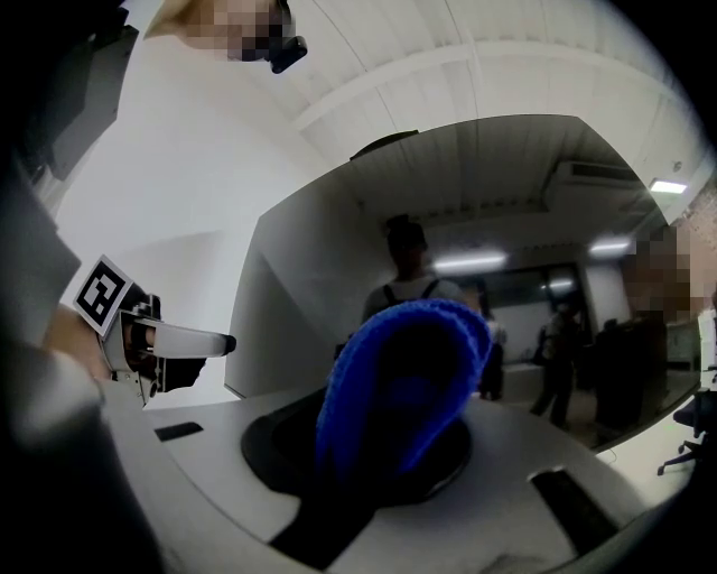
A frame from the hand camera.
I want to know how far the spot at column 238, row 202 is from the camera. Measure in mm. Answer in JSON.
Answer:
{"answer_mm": 680}
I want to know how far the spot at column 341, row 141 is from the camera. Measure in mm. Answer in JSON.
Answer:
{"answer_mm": 1315}
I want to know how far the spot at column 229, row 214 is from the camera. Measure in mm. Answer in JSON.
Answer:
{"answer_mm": 639}
